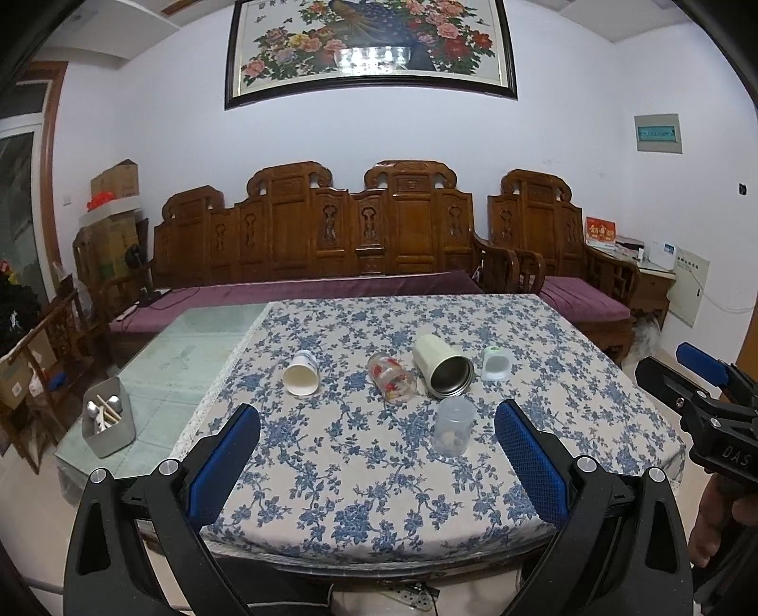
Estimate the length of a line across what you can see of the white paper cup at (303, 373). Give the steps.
Actual size ≈ 7.1 cm
Edge pixels: (282, 373), (319, 373)
Size in pixels = 319 - 282 = 37 px
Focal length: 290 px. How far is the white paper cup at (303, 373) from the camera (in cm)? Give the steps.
Depth = focal length × actual size / size in pixels = 290 × 7.1 / 37 = 55.6 cm
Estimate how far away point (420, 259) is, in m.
1.593
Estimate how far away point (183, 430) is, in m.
0.437
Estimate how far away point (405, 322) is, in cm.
82.1
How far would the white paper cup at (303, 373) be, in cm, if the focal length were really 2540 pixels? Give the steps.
Depth = focal length × actual size / size in pixels = 2540 × 7.1 / 37 = 487.4 cm
